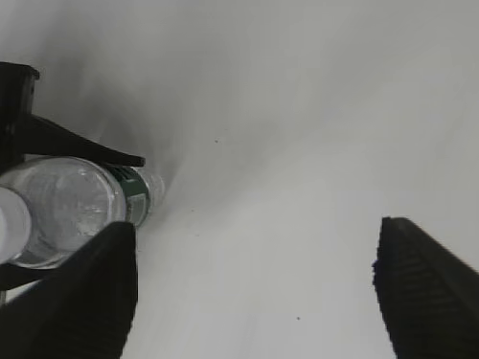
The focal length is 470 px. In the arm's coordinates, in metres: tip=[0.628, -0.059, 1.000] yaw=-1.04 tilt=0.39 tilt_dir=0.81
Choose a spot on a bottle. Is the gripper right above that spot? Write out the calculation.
Bottle: at (79, 200)
Spot straight below the gripper: (286, 177)
Gap right in the picture ≈ -0.103 m
Gap up in the picture ≈ -0.002 m
Picture right, in the arm's axes = (cos(yaw), sin(yaw)) = (cos(-1.04), sin(-1.04)) = (0.506, -0.862)
Picture up, in the arm's axes = (-sin(yaw), cos(yaw)) = (0.862, 0.506)
Move = gap right × picture right + gap up × picture up = -0.103 × (0.506, -0.862) + (-0.002) × (0.862, 0.506) = (-0.054, 0.088) m
Goal = tip + move = (0.628, -0.059) + (-0.054, 0.088) = (0.574, 0.029) m
Distance to move = √((-0.054)² + 0.088²) = 0.103 m
Lined up (within 0.02 m)? 0.103 ≥ 0.02, so no
